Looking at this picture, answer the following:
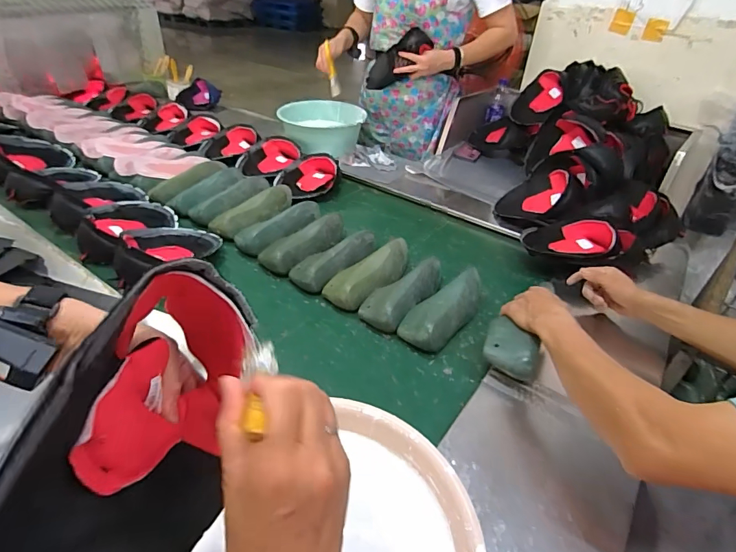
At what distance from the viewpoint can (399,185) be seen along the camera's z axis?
1400mm

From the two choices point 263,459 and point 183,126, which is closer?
point 263,459

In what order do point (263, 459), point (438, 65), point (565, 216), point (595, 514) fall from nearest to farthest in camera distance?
point (263, 459)
point (595, 514)
point (565, 216)
point (438, 65)

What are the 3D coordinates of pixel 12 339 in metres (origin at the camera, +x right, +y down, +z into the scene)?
(-0.244, 0.044, 0.293)

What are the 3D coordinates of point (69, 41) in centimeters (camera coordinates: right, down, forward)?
(-123.6, -97.1, 176.0)

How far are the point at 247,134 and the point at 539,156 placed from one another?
3.361 feet

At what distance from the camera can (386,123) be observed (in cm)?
159.7

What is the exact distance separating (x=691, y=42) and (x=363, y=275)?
1.324m

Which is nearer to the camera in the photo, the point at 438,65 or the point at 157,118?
the point at 438,65

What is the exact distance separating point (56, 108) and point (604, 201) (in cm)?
192.2

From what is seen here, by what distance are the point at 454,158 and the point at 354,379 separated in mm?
1047

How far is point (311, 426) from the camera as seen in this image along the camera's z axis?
0.239 metres

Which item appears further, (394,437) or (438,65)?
(438,65)

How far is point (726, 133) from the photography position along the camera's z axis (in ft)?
4.396

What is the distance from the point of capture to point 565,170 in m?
1.188

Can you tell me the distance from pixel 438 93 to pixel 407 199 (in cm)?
46.7

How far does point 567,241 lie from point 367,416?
0.803 meters

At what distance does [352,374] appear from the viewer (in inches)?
30.71

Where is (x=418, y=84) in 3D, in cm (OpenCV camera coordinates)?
(17.5, -66.8, 148.6)

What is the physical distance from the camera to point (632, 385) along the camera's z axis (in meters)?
0.490

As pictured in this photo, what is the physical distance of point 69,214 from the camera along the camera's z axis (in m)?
1.006

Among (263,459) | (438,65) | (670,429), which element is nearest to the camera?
(263,459)

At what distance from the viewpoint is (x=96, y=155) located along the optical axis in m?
1.348
